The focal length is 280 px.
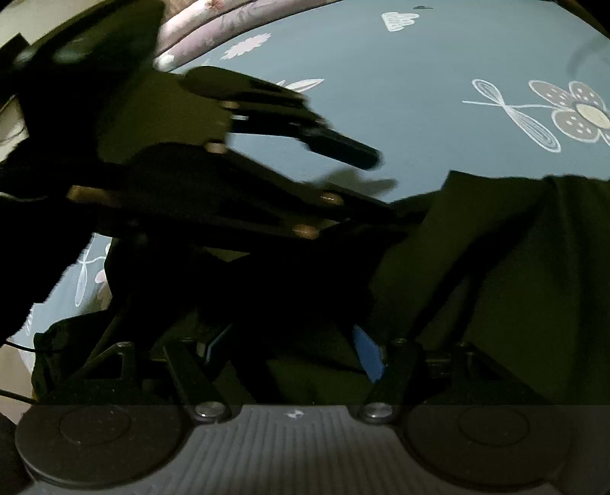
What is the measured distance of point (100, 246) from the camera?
34.5cm

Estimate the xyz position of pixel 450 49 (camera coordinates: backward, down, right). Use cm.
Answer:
(-24.1, -26.7, 19.2)

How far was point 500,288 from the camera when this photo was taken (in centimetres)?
11.8

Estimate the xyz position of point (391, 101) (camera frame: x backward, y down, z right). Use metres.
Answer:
(-0.230, -0.154, 0.090)

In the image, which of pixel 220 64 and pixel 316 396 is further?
pixel 220 64

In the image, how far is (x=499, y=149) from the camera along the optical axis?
0.162 meters

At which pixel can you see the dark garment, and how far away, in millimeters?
[514, 286], 115 millimeters

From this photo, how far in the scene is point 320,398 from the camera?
137 millimetres

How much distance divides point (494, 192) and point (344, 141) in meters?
0.095

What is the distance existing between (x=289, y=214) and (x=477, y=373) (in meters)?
0.097

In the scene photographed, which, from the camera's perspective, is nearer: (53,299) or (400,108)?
(400,108)

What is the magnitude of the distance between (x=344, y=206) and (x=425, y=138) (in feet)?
0.397

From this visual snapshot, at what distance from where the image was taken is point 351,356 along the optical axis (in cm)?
13.9

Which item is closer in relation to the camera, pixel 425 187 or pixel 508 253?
pixel 508 253

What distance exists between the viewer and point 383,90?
9.56 inches

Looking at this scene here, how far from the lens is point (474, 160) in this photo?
6.60 inches

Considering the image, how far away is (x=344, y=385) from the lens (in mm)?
135

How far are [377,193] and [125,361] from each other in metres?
0.178
